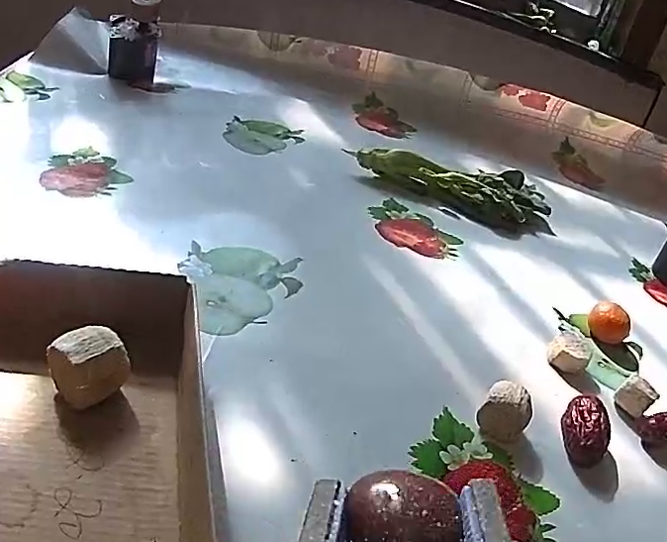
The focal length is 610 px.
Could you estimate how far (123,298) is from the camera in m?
0.295

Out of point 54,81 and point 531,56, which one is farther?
point 531,56

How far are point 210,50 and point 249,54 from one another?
1.92 inches

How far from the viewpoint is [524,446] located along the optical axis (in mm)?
307

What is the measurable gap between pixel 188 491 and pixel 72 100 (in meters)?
0.474

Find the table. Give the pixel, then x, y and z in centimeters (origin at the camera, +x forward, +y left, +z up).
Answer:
(310, 384), at (31.0, 1.2, -5.8)

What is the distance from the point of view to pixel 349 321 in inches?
14.32

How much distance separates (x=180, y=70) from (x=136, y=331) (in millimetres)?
470

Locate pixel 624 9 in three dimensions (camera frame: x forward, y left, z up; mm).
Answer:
(1319, -711, 687)

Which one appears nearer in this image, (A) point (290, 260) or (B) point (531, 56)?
(A) point (290, 260)

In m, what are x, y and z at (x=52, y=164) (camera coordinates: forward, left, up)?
(0.446, 0.225, 0.088)

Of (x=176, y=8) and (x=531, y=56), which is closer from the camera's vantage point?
(x=176, y=8)

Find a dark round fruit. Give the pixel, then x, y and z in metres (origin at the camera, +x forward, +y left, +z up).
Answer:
(404, 525), at (0.105, -0.012, -0.047)

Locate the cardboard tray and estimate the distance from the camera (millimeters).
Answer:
[191,424], 238 millimeters

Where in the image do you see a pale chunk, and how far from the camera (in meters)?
[89, 352], 0.249 meters

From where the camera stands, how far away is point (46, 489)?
216 mm

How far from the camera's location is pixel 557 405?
34.3 centimetres

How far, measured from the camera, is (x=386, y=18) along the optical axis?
49.98 inches

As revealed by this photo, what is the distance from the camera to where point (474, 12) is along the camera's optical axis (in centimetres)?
127.5

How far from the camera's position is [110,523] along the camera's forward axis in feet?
0.701

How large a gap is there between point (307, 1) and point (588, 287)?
1.008 meters
